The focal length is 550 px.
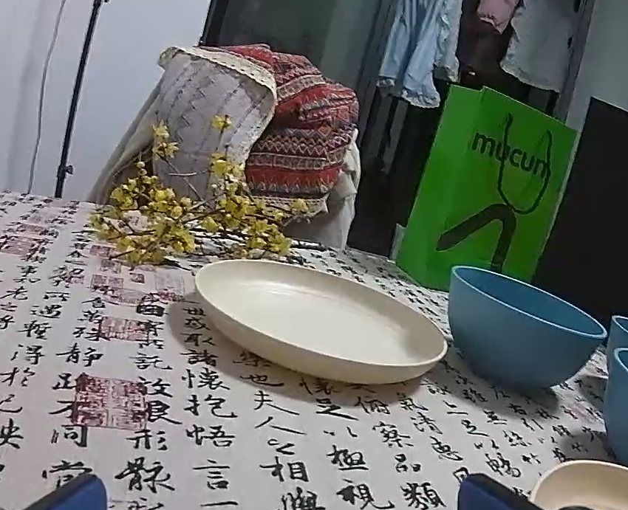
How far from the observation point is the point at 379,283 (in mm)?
681

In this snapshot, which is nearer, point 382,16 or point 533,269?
point 533,269

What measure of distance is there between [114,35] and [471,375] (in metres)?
1.72

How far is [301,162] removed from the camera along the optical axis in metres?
1.23

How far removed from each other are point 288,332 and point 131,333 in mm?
133

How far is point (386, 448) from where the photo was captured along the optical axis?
0.31m

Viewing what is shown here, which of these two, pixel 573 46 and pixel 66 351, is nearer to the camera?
pixel 66 351

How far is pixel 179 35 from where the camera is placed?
6.114 ft

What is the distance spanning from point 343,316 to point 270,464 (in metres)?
0.26

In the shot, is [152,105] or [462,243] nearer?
[462,243]

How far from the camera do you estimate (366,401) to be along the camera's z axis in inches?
14.14

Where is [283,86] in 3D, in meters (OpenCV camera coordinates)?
(-0.063, -0.372, 1.177)

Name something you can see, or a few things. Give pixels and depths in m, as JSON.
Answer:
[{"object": "yellow flower twigs", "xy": [179, 216], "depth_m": 0.513}]

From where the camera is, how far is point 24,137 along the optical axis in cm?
169.6

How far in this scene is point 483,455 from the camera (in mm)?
327

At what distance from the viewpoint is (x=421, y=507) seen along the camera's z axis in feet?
0.84

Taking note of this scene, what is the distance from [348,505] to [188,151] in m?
0.97

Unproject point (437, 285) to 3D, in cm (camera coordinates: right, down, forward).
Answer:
(16.9, 3.9, 74.5)
